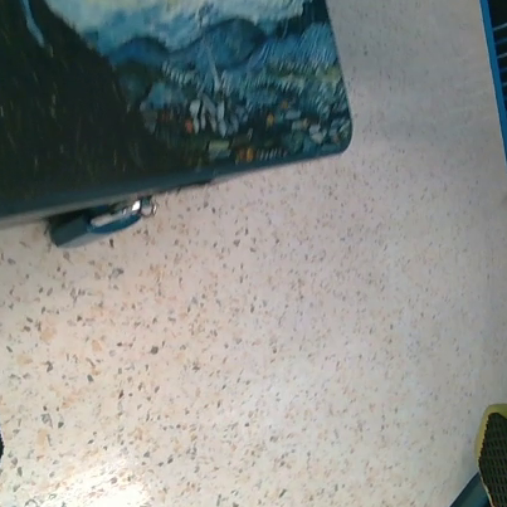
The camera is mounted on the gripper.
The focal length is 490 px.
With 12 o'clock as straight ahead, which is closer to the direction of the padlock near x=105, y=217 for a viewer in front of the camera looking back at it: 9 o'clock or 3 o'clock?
3 o'clock

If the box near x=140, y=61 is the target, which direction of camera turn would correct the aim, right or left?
left

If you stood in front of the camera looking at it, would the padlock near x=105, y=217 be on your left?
no

